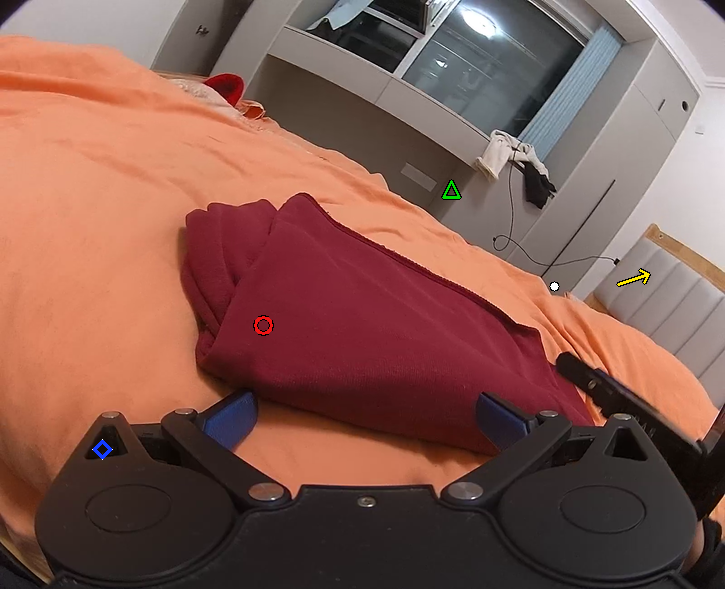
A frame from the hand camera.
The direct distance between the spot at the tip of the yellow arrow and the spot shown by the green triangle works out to 1.22 meters.
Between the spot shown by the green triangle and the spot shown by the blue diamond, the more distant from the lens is the spot shown by the green triangle.
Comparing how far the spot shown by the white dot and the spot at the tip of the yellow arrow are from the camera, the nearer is the spot at the tip of the yellow arrow.
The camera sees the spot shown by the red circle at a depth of 0.15 meters.
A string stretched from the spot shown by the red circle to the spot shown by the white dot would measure 2.17 meters.
